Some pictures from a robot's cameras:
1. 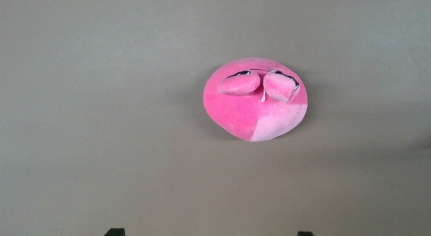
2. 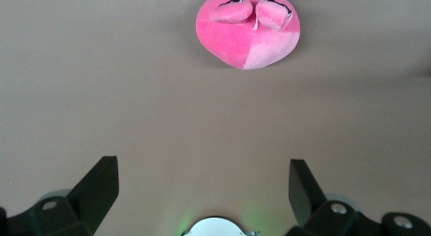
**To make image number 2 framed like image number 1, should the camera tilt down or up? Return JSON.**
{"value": "up"}

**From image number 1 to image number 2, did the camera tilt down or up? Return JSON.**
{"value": "down"}

